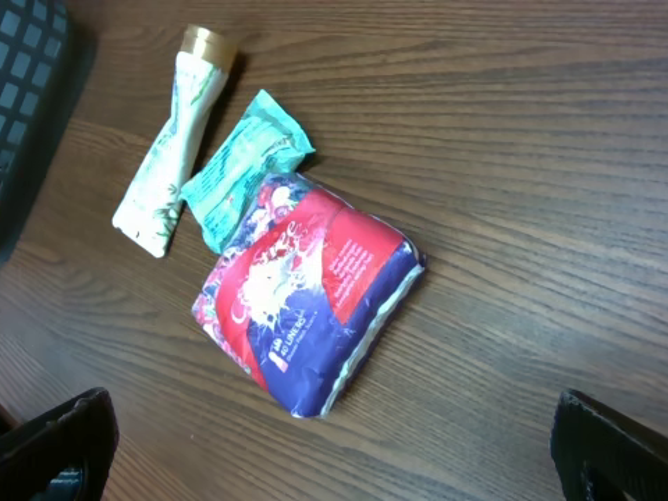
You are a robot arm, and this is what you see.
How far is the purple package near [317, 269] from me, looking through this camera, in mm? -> 284 mm
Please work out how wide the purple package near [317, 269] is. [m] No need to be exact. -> 0.12 m
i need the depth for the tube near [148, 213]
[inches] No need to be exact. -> 17 in
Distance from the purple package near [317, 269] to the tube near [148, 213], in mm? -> 223 mm
